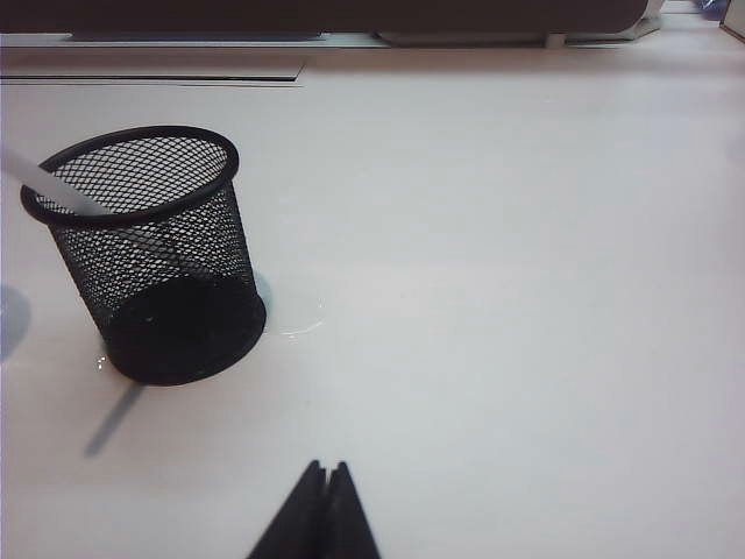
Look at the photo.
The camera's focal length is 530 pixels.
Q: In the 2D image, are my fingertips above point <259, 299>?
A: No.
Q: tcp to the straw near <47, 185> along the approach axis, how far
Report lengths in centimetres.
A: 13.3 centimetres more.
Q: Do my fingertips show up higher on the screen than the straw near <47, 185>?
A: No.
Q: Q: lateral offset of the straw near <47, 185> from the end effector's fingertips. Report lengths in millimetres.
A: Best guess: 125 millimetres left.
